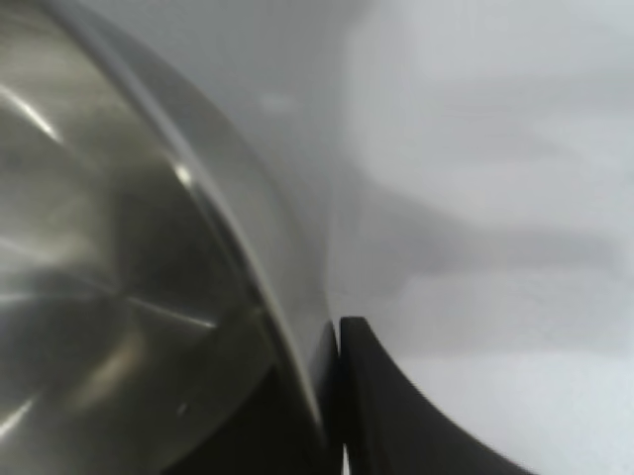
(1) Estimate depth: pixel (340, 119).
Solution: That's 14.7 cm.
(2) In three-dimensional space, how far apart are pixel (390, 126) and pixel (340, 119)?
Solution: Straight line: 1.5 cm.
(3) Looking at this photo, what's the depth of pixel (518, 156)?
Solution: Pixel (518, 156) sits about 13.3 cm away.
(4) Give an estimate of the distance between pixel (464, 30) and pixel (518, 156).
Solution: It's about 3.6 cm.
(5) What is the distance between the camera and pixel (390, 126)?
Solution: About 14.2 cm.
(6) What's the camera's distance to pixel (604, 275)?
Solution: Close to 13.0 cm.
